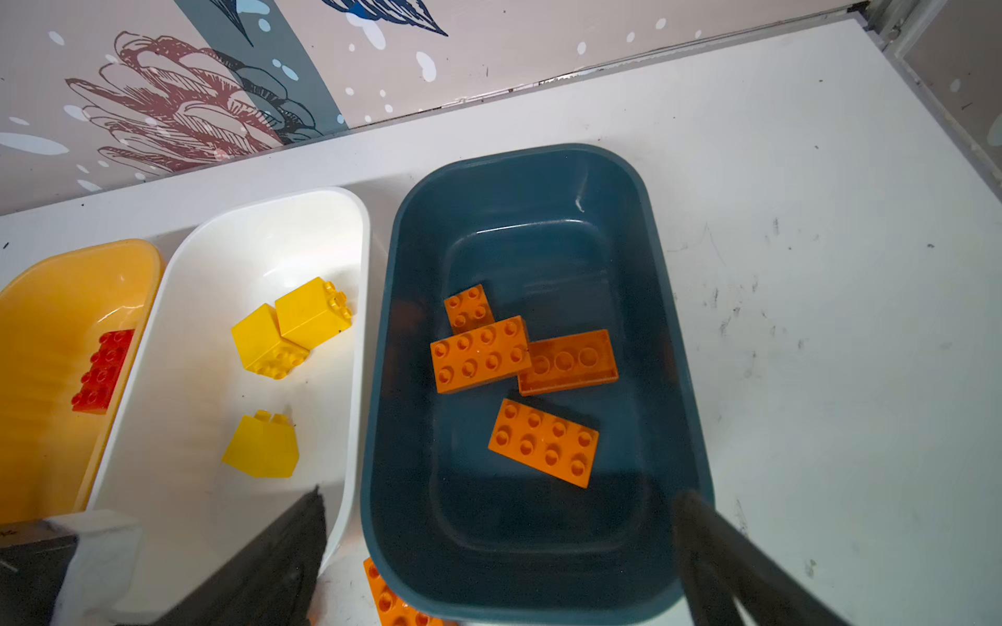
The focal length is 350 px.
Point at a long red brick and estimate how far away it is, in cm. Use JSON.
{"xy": [104, 371], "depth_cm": 28.5}
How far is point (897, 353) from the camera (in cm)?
21.4
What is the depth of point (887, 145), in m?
0.266
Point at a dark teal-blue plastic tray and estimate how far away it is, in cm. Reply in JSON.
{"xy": [665, 304], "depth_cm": 18.3}
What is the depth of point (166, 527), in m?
0.225
